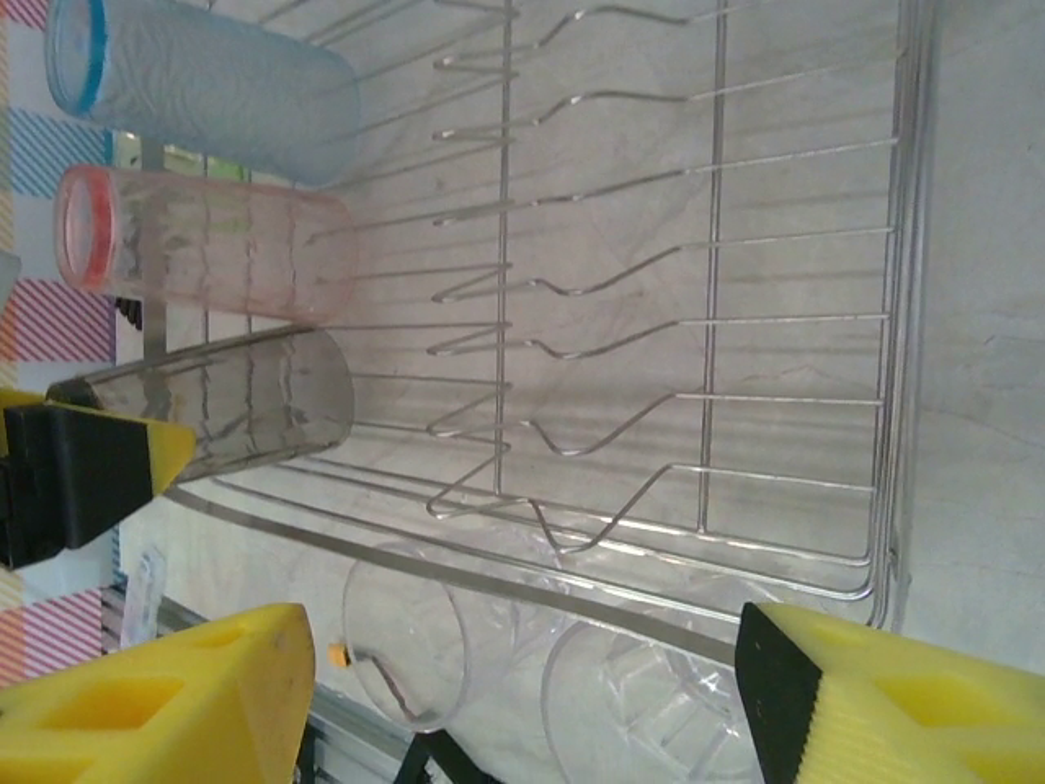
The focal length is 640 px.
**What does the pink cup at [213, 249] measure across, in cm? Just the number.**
6.8

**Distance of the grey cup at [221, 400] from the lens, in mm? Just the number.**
352

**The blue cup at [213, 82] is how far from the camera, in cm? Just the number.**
32.1

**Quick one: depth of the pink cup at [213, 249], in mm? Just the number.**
335

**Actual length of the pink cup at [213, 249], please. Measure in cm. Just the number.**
16.7

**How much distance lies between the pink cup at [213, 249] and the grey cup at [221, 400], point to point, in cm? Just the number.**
8.2

